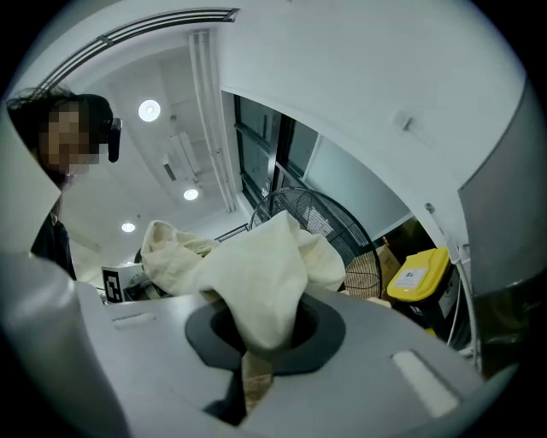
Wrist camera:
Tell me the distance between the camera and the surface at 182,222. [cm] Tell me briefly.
About 481 cm from the camera.

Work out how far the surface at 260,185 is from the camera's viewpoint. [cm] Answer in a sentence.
It's roughly 354 cm from the lens.

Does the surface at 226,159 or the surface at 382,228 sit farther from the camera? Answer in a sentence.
The surface at 226,159 is further.

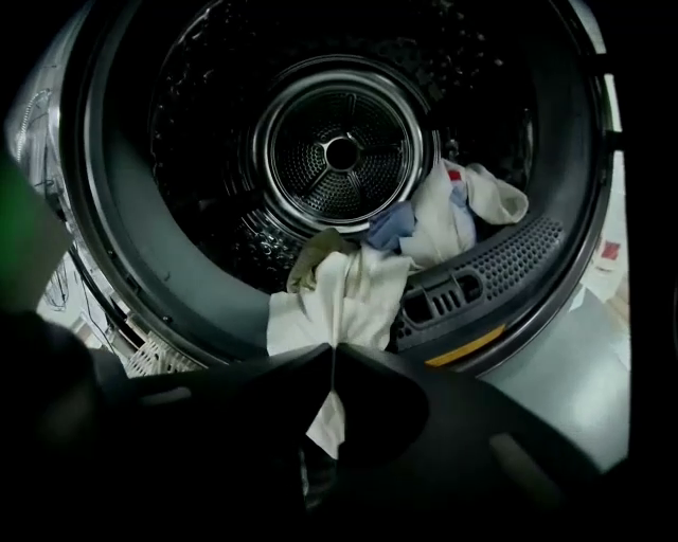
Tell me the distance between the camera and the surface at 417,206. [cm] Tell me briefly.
About 17 cm from the camera.

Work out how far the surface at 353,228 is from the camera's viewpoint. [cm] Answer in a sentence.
It's roughly 47 cm from the lens.

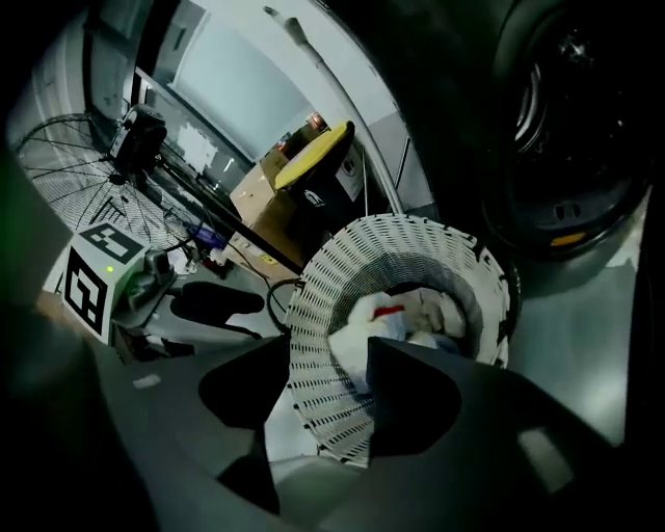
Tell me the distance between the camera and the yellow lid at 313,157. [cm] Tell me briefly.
About 54 cm from the camera.

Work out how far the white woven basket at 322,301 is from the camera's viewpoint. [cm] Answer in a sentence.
It's roughly 40 cm from the lens.

